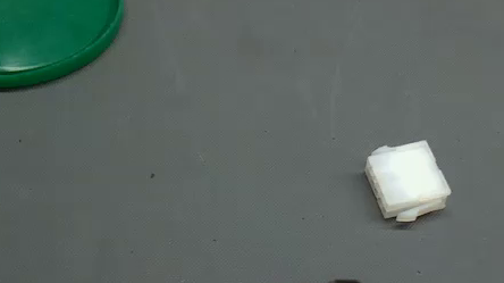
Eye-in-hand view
Query: Please report the distance between the lens and the terminal @ 409,180. Use mm.
Result: 250
Query: Ignore everything else; how wide is the terminal @ 409,180 (mm)?
Result: 26
